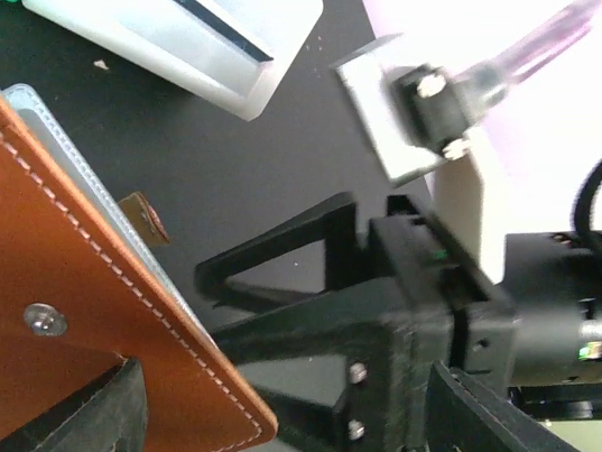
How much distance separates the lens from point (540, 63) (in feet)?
0.372

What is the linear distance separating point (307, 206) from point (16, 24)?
0.204m

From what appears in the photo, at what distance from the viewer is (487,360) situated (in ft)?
0.381

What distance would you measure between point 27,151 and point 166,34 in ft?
0.410

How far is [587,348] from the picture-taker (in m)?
0.143

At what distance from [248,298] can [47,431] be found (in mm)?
136

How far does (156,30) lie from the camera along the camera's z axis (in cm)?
17.4

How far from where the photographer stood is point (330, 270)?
19.5cm

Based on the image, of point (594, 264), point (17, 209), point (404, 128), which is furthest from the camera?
point (594, 264)

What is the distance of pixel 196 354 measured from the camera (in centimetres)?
9.3

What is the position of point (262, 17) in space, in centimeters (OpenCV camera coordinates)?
(-2.0, -10.7, 22.8)

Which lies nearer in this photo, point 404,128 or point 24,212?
point 24,212

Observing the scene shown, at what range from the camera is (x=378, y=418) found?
12.1 centimetres

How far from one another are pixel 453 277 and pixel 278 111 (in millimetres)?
224

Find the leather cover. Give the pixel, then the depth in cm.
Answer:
[37,268], 8.1 cm

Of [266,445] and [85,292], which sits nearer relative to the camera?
[85,292]

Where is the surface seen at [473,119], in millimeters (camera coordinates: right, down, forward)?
(46, -28, 119)

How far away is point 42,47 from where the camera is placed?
170mm
